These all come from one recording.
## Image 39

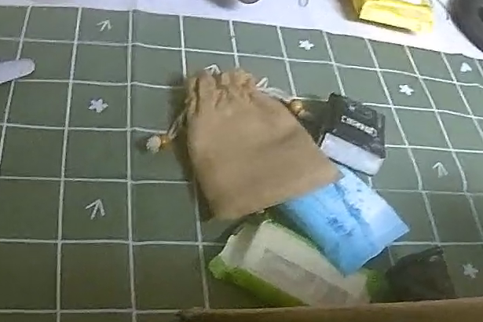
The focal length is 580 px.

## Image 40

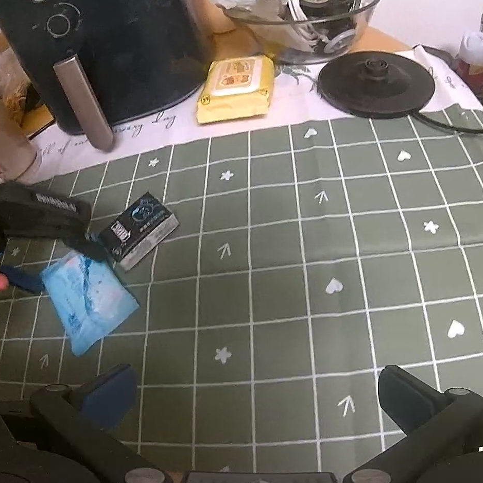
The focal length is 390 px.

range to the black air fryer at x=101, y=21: 14.0 in
